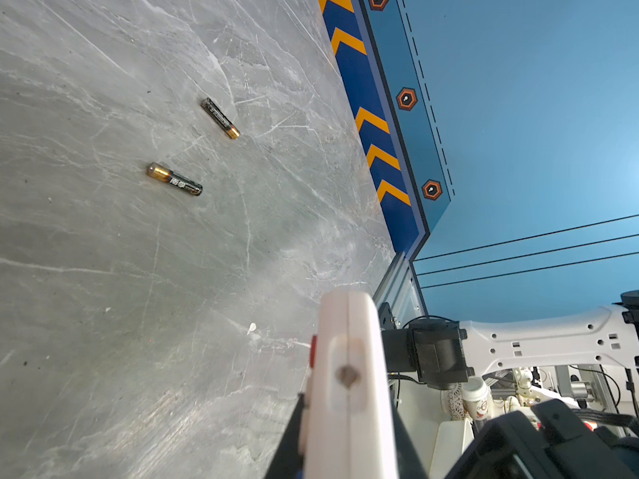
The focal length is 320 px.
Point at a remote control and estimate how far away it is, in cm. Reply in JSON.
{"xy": [347, 344], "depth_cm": 7.3}
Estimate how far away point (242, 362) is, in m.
0.29
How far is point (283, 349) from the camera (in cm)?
33.9
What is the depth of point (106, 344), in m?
0.20
